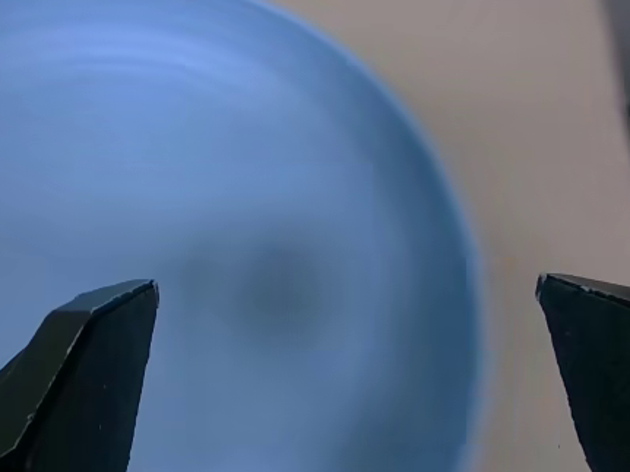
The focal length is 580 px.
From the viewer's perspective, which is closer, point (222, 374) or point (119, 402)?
point (119, 402)

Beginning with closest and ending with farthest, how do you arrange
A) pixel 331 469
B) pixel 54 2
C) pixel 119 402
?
1. pixel 119 402
2. pixel 331 469
3. pixel 54 2

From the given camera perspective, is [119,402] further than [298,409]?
No

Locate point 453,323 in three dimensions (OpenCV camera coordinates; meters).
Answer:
(0.035, 0.023, 0.152)

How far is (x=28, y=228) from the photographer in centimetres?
14.6

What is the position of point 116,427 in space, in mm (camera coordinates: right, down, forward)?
(-28, 27, 79)

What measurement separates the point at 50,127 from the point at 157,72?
3.6cm

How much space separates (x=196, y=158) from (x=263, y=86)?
0.102 feet

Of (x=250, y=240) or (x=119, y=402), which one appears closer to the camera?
(x=119, y=402)

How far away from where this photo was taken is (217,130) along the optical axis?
167mm

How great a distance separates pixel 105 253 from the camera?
0.148 m

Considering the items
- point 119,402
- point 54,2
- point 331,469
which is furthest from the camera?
point 54,2

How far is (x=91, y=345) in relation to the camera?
72 millimetres

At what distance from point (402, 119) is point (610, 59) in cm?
10.3

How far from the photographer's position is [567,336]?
0.098 m

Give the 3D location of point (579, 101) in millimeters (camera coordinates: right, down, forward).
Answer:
(91, -46, 204)

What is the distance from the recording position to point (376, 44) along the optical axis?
0.630 feet

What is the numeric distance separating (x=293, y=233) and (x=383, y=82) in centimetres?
5.3

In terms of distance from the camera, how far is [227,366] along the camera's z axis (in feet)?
0.465

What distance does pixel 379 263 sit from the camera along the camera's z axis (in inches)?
6.29

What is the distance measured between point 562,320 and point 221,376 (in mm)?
79

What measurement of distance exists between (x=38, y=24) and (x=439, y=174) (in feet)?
0.410

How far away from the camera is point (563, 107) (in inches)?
7.91
